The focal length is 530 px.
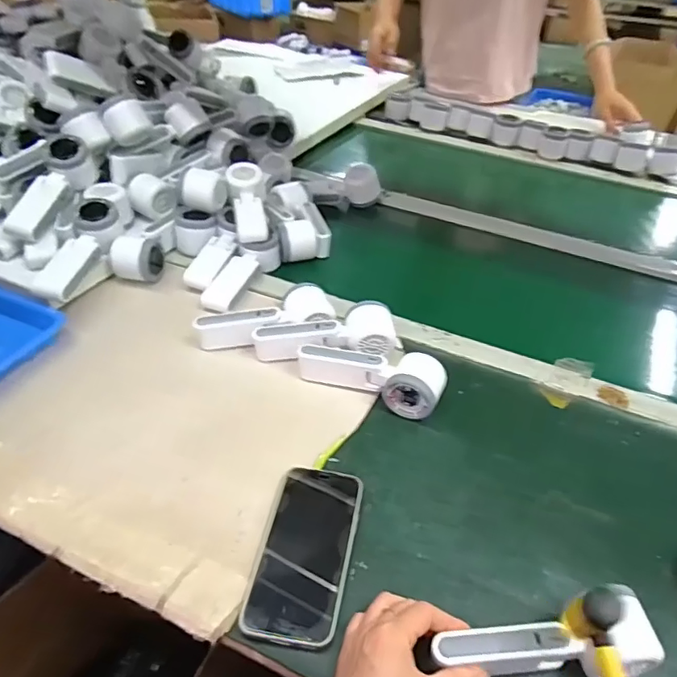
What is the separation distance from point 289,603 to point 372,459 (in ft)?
0.559

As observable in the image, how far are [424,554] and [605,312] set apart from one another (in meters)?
1.051

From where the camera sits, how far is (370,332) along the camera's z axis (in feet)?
2.111

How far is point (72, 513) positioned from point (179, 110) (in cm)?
68.2

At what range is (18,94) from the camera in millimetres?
970

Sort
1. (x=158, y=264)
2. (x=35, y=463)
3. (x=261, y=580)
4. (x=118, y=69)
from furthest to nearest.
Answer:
1. (x=118, y=69)
2. (x=158, y=264)
3. (x=35, y=463)
4. (x=261, y=580)

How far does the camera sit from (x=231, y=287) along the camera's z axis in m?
0.747

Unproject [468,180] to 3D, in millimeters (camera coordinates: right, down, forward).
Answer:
(385, -456, 1571)

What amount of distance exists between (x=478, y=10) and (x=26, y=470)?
59.20 inches

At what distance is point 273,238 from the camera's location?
79.9 centimetres

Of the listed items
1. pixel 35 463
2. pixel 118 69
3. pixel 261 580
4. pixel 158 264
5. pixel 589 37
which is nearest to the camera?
pixel 261 580

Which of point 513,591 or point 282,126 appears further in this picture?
point 282,126

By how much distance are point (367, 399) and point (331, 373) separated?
5.2 cm

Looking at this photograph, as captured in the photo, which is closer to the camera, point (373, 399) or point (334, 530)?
point (334, 530)

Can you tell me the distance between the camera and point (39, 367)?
62.9 centimetres

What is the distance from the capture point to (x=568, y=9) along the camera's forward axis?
141.8 cm

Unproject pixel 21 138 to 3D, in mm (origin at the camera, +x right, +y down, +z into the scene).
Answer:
(-482, -301, 878)

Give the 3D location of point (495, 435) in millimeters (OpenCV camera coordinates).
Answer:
(173, 108, 563)

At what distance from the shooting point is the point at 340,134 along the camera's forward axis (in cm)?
133.6

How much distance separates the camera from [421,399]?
572mm

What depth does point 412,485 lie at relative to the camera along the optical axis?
509mm

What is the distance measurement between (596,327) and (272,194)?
88.0cm
